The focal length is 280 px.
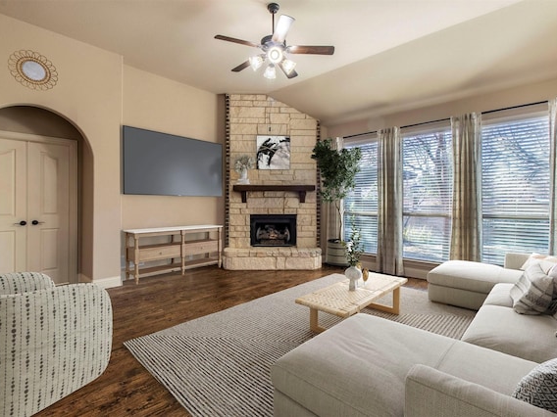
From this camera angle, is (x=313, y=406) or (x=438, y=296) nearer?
(x=313, y=406)

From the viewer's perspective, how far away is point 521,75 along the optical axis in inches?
143

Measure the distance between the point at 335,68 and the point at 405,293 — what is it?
11.1 ft

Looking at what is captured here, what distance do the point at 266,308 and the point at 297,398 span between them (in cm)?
189

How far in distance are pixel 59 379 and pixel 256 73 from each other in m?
4.32

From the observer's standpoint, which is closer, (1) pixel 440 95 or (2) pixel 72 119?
(2) pixel 72 119

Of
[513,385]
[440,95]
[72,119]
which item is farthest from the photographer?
[440,95]

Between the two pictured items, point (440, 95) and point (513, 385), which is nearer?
point (513, 385)

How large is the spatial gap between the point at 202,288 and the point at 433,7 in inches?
165

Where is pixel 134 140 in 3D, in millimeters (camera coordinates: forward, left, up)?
(4195, 2142, 1013)

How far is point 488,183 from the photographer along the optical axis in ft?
13.2

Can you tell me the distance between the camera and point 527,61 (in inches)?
135

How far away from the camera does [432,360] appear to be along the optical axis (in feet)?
4.37

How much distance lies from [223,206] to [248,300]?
2.43 metres

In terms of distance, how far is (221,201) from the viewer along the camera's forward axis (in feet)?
18.0

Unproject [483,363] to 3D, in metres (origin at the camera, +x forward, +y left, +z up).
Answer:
(1.29, -0.91, -0.69)

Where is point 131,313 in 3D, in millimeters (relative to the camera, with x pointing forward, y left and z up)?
(2998, 1563, -1121)

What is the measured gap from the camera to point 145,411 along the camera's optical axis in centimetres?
161

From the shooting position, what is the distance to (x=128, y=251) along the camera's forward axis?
4.16m

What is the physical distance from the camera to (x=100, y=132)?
381 cm

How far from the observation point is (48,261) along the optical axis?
3852mm

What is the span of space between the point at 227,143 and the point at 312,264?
272cm

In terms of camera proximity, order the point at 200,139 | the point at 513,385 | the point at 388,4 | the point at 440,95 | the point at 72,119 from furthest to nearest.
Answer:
the point at 200,139 → the point at 440,95 → the point at 72,119 → the point at 388,4 → the point at 513,385
